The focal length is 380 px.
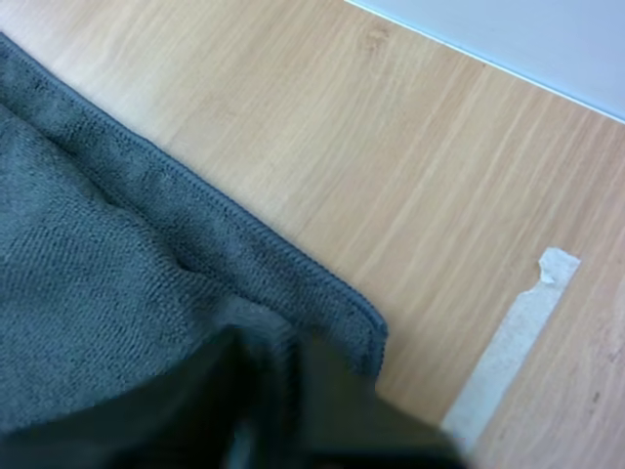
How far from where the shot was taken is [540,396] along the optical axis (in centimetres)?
12.2

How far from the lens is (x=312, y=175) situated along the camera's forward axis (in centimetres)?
15.3

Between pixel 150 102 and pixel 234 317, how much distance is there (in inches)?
4.42

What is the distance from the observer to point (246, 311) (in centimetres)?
12.8

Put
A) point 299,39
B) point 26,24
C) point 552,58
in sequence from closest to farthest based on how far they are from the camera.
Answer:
point 552,58
point 299,39
point 26,24

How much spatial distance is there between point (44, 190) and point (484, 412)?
0.599ft

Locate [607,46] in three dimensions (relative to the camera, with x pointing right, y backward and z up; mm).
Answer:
(112, -145, 74)

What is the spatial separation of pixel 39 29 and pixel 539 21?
24.0 cm

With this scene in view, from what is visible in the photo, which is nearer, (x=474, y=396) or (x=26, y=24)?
(x=474, y=396)

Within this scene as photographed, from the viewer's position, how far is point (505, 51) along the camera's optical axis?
0.15 metres

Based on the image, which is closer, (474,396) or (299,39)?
(474,396)

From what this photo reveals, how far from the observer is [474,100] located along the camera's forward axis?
15.1 centimetres

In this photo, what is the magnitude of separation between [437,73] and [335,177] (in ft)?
0.20

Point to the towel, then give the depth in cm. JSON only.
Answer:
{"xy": [88, 273], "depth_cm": 13.9}

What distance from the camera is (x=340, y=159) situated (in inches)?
6.03

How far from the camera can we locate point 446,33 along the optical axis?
6.22 inches

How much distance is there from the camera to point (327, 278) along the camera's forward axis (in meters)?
0.13

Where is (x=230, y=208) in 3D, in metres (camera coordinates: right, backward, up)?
(-0.034, -0.150, 0.011)
